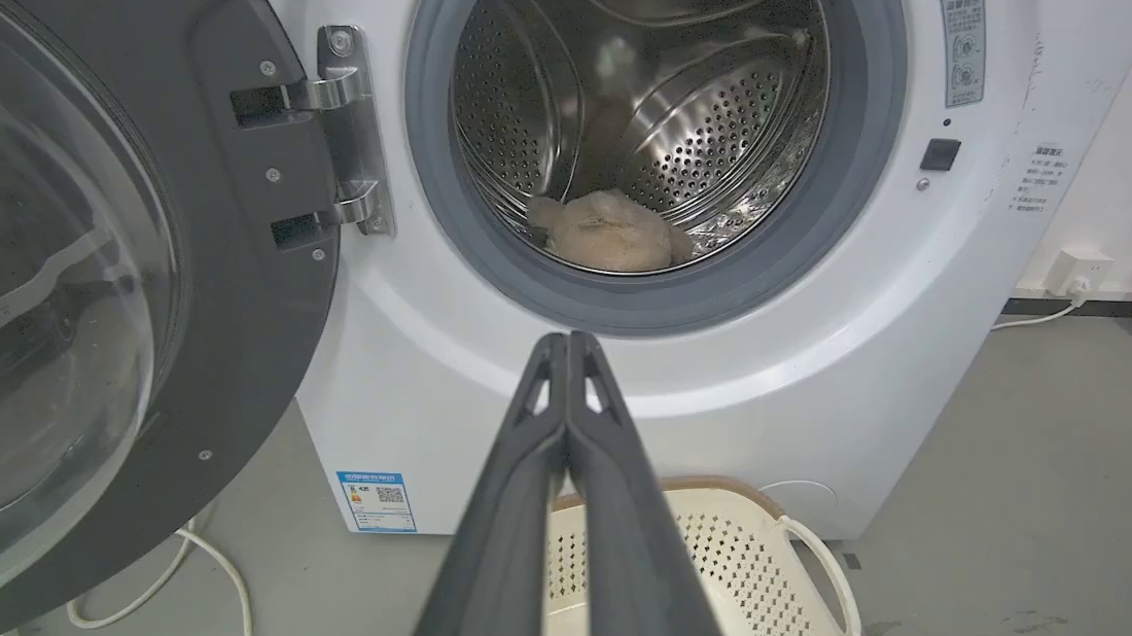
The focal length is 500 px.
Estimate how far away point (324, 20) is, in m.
0.306
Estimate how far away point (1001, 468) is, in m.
0.724
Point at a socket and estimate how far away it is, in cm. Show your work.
Position in the image: (1084, 263)
Endpoints: (1065, 297), (1090, 247)
Apparent span = sqrt((1090 - 1065)^2 + (297 - 247)^2) = 56 px
Physical span ≈ 11.0 cm
Distance = focal length * physical span / apparent span = 500 * 11.0 / 56 = 98.2 cm
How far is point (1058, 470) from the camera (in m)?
0.720
